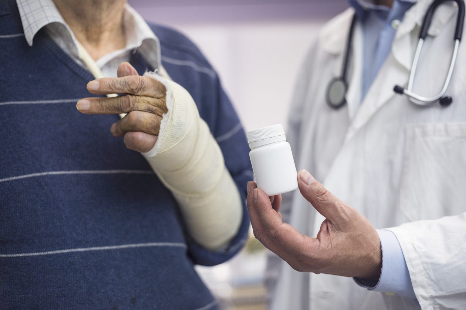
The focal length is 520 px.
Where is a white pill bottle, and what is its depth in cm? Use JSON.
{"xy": [272, 160], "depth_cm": 54.5}
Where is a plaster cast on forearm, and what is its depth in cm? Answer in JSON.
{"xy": [195, 170], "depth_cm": 65.2}
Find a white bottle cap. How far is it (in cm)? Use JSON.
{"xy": [265, 136], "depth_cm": 54.5}
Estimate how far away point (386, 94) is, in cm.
74.0
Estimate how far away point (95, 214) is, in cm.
64.4
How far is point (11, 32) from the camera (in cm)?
65.1
